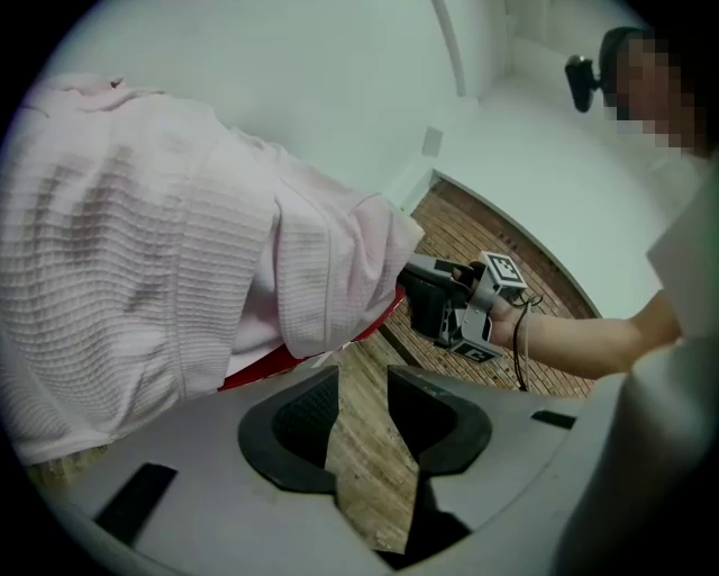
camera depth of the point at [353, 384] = 946 millimetres.
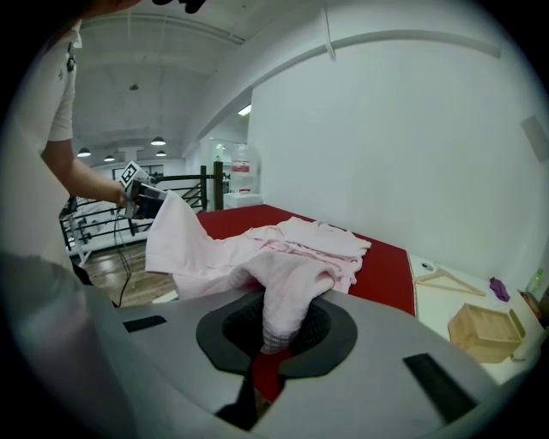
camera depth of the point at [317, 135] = 775 millimetres.
